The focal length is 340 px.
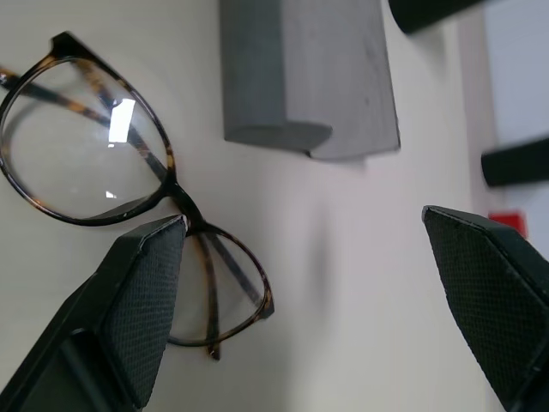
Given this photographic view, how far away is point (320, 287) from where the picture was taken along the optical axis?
18.9 centimetres

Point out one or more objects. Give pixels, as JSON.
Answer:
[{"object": "glasses", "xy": [177, 196]}]

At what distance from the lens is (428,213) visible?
0.10 meters

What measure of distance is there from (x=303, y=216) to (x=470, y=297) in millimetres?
114

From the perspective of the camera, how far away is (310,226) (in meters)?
0.19

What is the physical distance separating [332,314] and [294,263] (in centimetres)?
4.2

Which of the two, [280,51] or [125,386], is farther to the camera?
[280,51]

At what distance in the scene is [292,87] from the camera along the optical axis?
150 millimetres

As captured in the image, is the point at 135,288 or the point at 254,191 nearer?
the point at 135,288

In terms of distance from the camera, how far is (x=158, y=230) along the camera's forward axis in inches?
3.17

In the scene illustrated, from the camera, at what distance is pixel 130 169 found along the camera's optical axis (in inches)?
4.92

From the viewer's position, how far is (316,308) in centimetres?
18.4

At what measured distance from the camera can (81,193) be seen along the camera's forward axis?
112 millimetres

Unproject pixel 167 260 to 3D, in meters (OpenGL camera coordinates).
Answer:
(-0.026, -0.014, -0.084)

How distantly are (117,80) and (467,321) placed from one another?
136 millimetres

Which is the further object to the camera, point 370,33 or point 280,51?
point 370,33

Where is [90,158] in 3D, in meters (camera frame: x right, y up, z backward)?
(-0.062, 0.016, -0.116)

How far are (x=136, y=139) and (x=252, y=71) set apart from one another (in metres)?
0.06
